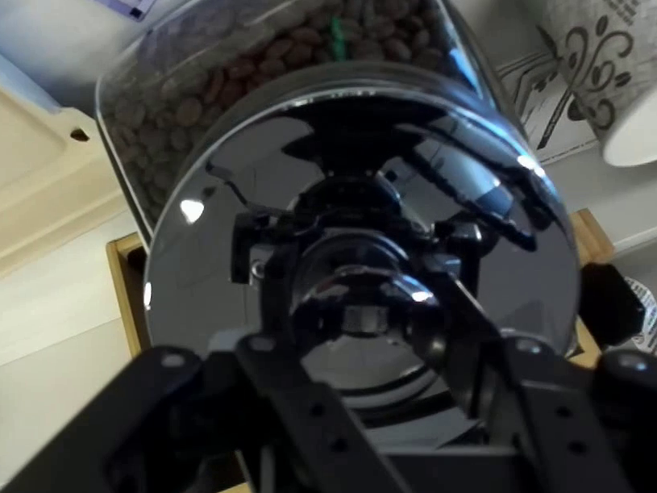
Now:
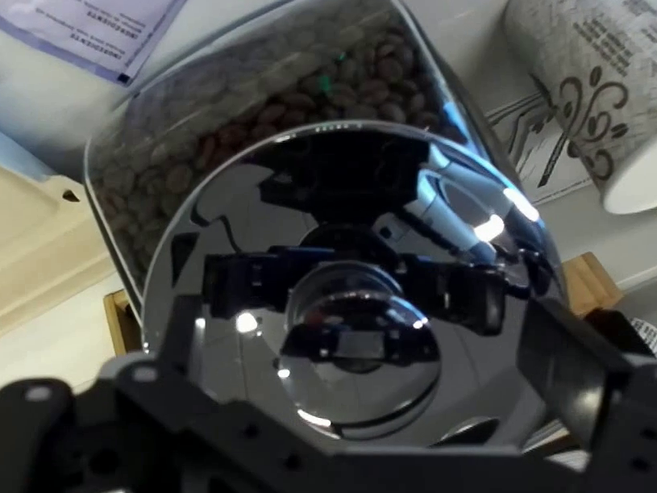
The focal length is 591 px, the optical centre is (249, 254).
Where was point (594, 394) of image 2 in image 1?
moved
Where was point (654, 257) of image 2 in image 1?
[648, 221]
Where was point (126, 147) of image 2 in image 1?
[136, 82]
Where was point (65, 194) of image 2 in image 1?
[74, 132]
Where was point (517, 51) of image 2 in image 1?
[526, 3]
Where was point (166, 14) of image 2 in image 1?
out of view
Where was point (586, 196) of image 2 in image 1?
[584, 161]
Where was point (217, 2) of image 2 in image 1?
out of view
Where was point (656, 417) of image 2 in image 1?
on the gripper
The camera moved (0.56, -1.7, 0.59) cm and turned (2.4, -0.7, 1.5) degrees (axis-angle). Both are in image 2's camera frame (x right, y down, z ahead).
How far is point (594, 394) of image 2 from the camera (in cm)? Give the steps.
Match in image 1: it moved, so can't triangulate
Estimated depth ≈ 12.7 cm
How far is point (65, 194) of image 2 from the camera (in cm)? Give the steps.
Match in image 1: (74, 132)
Lens distortion: small
Corrected for the turn = (74, 132) rotated by (-2.4, 0.7, -1.5) degrees = (80, 162)
Shift in y = 162 - 194 = -32 px
Pixels from centre = 162 - 254 = -92 px
Depth = (focal length * move down - pixels from centre * move ahead) / shift = (591 * (-1.7) - (-92) * 0.59) / (-32) = (-1004.7 - (-54.28)) / (-32) = -950.42 / (-32) = 29.7 cm
